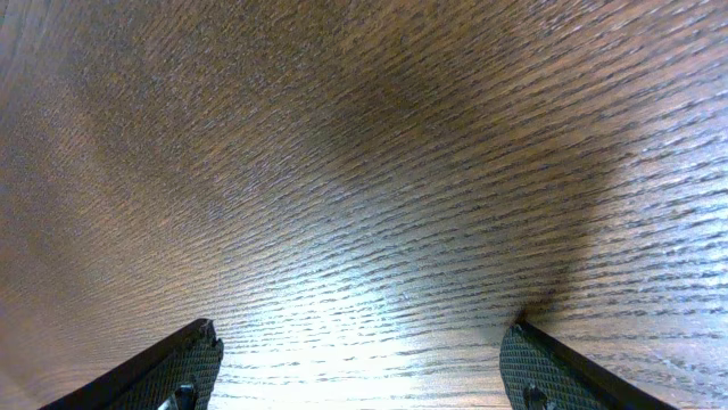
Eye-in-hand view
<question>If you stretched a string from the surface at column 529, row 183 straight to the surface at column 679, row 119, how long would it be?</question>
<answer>27 millimetres</answer>
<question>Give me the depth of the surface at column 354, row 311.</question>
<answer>118 millimetres</answer>
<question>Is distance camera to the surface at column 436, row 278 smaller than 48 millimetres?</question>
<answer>no</answer>
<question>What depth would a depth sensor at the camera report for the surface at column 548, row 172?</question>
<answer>76 millimetres</answer>
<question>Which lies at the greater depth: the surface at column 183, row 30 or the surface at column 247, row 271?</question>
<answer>the surface at column 247, row 271</answer>
